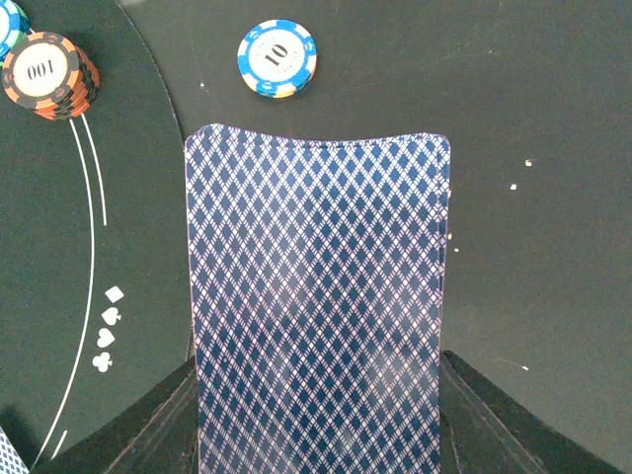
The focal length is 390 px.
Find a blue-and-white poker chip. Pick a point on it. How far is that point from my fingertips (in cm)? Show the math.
Where the fingertips would meet: pixel (323, 372), depth ≈ 9.6 cm
Blue-and-white poker chip: pixel (277, 54), depth ≈ 19.1 cm
Ahead = object depth − fingertip depth = 19.1 − 9.6 = 9.5 cm
Right of the fingertips ≈ -2.0 cm
Down from the fingertips ≈ -12.5 cm
Straight-line distance = √(ahead² + right² + down²) = √(9.5² + (-2.0)² + (-12.5)²) = 15.8 cm
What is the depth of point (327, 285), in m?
0.083
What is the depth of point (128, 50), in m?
0.203
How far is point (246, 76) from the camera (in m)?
0.191
